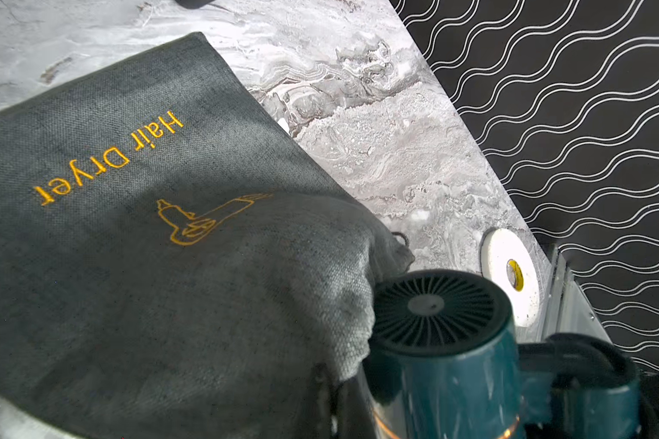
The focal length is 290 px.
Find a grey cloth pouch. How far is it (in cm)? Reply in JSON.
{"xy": [87, 318], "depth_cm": 14.5}
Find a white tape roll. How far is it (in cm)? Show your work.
Position in the image: (508, 266)
Edges: (487, 236), (538, 312)
Span in the image = √((538 − 487)² + (312 − 236)²) = 92 px
Real span ≈ 12.8 cm
Depth = focal length × real span ÷ span in the image = 290 × 12.8 ÷ 92 = 40.3 cm
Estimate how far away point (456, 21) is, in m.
0.436
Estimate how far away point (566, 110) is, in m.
0.406
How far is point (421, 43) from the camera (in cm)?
48.1
